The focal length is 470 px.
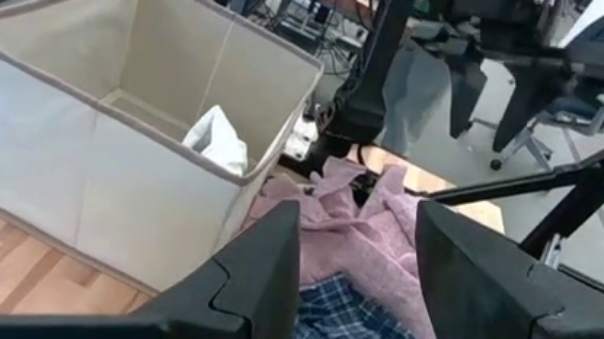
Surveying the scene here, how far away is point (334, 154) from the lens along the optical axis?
776 millimetres

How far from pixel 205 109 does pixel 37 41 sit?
0.267 m

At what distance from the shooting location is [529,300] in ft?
0.206

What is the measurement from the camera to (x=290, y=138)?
0.801 meters

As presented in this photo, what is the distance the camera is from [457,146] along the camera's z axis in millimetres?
2991

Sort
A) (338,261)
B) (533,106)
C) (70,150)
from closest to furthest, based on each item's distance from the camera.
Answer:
(533,106), (70,150), (338,261)

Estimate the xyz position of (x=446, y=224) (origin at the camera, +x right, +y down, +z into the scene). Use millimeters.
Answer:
(28, 11, 91)

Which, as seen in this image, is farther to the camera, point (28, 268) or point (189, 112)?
point (189, 112)

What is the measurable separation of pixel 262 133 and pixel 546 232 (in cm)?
46.9

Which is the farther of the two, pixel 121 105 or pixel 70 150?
pixel 121 105

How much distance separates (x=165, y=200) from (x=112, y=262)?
0.129 metres

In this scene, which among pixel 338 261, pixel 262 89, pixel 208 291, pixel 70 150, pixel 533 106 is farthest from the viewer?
pixel 262 89

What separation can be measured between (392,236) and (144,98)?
1.447 feet

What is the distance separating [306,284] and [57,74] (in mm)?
393

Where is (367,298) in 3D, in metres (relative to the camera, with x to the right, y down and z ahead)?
(0.076, 0.150, 0.555)

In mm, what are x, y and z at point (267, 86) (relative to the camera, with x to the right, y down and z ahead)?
(-51, -122, 689)

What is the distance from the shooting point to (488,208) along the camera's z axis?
90.4 centimetres

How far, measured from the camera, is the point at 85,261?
1.727 ft

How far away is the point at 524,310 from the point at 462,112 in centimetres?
39.5

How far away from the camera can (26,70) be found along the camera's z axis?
41.6 centimetres

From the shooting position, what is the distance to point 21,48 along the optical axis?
1.620 feet

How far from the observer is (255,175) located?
0.431 meters

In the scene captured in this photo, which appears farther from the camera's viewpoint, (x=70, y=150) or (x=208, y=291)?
(x=70, y=150)
